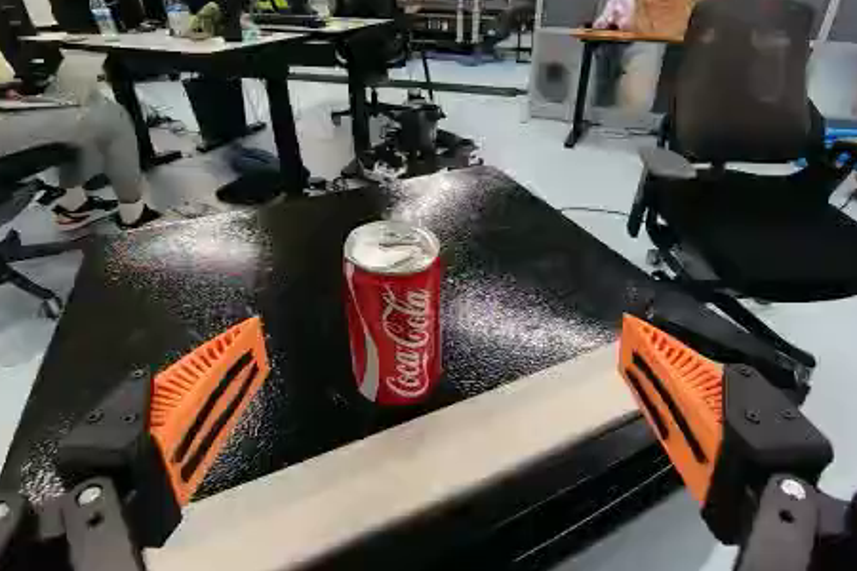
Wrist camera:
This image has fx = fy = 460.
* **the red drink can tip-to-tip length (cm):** 12
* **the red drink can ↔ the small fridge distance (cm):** 21
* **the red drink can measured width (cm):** 6
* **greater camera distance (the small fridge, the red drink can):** small fridge
